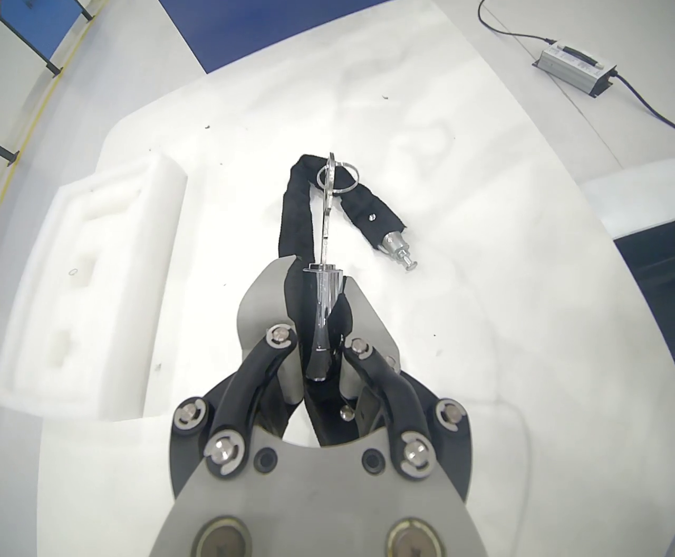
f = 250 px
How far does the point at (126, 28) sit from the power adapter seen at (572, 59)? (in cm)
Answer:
Estimated: 385.3cm.
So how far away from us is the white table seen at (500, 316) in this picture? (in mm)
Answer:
The camera is 182mm from the white table seen at (500, 316).
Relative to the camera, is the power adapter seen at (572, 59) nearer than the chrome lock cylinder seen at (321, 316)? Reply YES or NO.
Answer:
NO
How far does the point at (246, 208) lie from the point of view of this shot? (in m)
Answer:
I'd estimate 0.286m.
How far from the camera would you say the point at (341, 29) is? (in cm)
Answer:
Estimated at 35.6cm.
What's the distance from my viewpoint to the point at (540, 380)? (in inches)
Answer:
It's 6.4in away.
